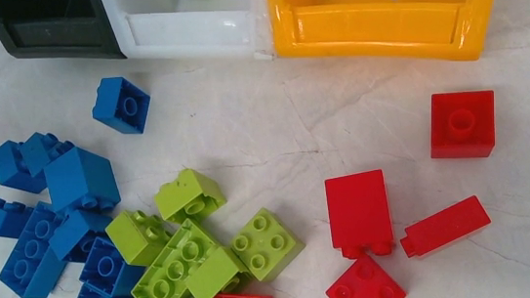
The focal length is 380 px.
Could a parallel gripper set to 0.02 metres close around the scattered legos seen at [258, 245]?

No

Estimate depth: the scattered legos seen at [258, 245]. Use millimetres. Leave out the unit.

228

